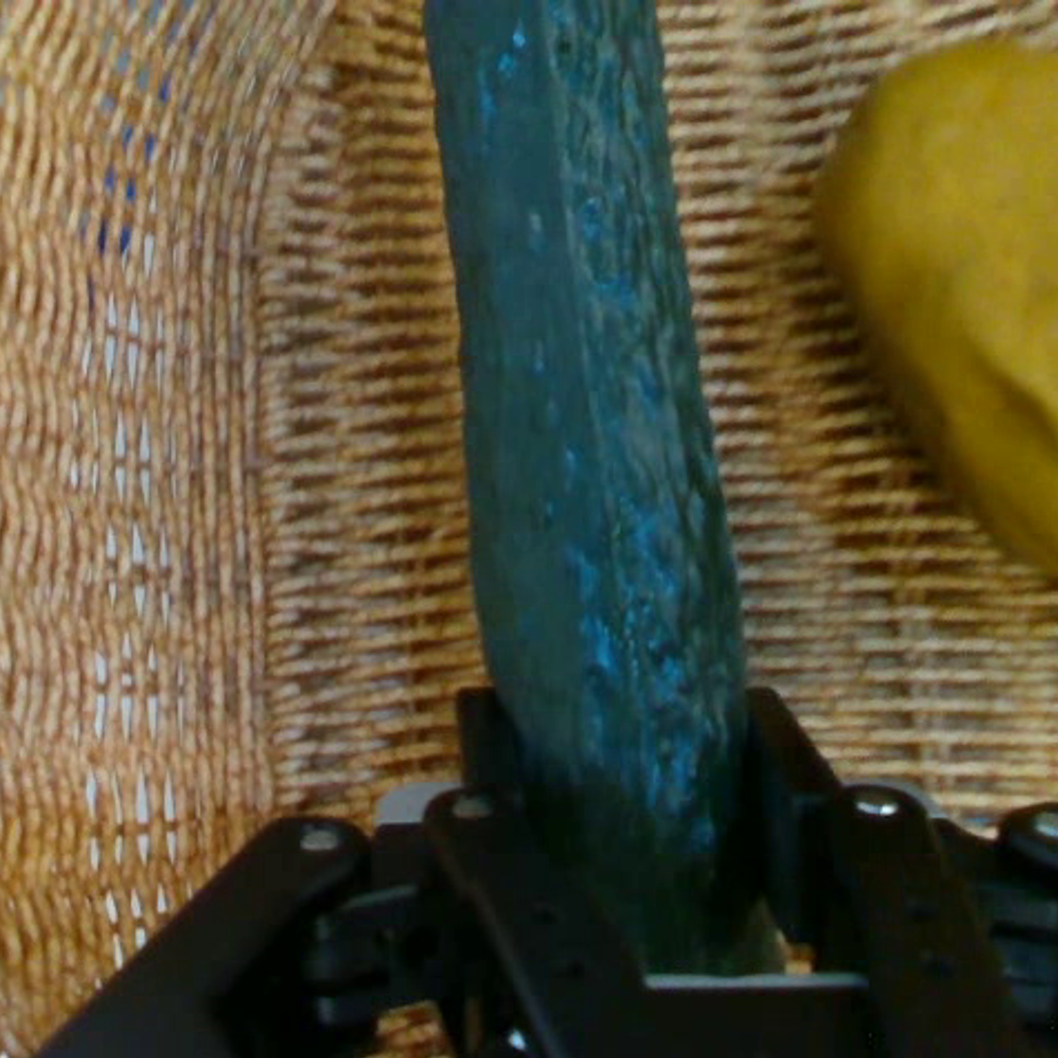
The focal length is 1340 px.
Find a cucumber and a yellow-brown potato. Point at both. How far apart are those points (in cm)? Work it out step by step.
Cucumber: at (601, 545), depth ≈ 15.4 cm
Yellow-brown potato: at (952, 178), depth ≈ 19.0 cm
Gap across the image ≈ 7.5 cm
Depth gap = 19.0 − 15.4 = 3.6 cm
Straight-line distance = √(gap across the image² + depth gap²) = √(7.5² + 3.6²) = 8.3 cm
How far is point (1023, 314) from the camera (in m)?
0.183
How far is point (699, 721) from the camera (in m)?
0.154
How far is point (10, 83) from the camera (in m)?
0.220
